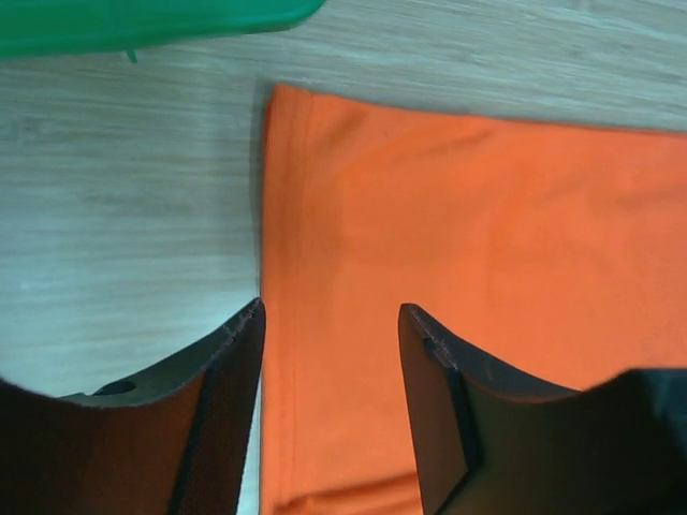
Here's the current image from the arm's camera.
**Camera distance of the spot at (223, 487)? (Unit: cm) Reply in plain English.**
In this image, the depth of the spot at (223, 487) is roughly 9.5 cm.

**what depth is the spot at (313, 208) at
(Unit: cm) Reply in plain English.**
The distance from the camera to the spot at (313, 208) is 19.7 cm.

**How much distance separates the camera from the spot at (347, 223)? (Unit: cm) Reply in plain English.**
From the lens, the spot at (347, 223) is about 20.5 cm away.

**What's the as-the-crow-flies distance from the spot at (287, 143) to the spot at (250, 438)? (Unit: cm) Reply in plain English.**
The 3D distance between the spot at (287, 143) and the spot at (250, 438) comes to 14.8 cm.

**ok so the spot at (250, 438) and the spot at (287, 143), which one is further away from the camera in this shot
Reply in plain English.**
Measured from the camera, the farther of the spot at (250, 438) and the spot at (287, 143) is the spot at (250, 438).

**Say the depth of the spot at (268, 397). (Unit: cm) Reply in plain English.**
Relative to the camera, the spot at (268, 397) sits at a depth of 21.3 cm.

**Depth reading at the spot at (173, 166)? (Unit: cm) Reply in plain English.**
The camera sees the spot at (173, 166) at a depth of 17.2 cm.

